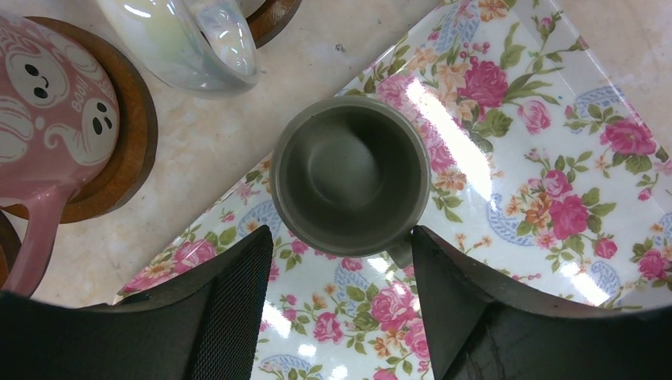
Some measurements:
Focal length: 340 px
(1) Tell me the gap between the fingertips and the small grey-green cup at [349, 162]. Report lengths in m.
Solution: Around 0.032 m.
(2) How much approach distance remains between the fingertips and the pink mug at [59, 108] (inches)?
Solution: Around 1.2 in.
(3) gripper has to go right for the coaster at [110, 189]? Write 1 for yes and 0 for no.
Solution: 0
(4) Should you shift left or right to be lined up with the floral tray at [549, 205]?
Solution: Right.
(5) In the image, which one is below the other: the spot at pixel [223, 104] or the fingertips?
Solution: The fingertips.
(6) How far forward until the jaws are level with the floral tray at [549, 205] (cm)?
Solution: Around 4.0 cm.
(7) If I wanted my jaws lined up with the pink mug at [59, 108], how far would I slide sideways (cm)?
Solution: Left by 11.4 cm.
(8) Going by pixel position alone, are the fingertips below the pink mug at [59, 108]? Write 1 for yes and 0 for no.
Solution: 1.
